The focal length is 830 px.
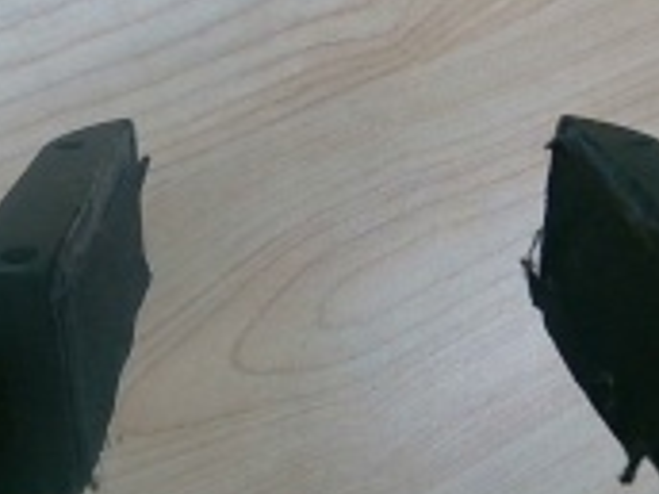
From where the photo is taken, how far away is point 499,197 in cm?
20.5

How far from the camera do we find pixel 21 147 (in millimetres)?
184

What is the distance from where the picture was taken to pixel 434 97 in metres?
0.203

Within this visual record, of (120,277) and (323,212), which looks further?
(323,212)

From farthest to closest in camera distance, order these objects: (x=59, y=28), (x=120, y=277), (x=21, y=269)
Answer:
1. (x=59, y=28)
2. (x=120, y=277)
3. (x=21, y=269)

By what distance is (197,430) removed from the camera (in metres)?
0.188

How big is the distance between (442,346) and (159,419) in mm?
68

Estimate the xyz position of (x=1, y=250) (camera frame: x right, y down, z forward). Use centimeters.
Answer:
(-3.2, 0.0, 7.9)

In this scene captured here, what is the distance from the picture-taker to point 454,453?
0.653 feet

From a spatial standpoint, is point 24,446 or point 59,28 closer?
point 24,446

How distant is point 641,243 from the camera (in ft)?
0.290

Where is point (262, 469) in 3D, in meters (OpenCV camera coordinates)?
(-0.015, 0.050, 0.190)

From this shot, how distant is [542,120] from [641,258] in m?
0.125

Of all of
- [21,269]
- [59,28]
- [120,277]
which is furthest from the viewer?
[59,28]

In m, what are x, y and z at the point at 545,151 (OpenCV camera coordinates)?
(0.053, -0.024, 0.207)

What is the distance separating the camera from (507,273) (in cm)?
20.4

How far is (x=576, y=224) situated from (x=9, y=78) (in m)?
0.136

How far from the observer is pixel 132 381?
0.186m

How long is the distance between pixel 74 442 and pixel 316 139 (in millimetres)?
125

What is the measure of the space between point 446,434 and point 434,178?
61 millimetres

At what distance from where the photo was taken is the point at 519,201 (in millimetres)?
205

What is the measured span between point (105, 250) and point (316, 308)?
106 millimetres
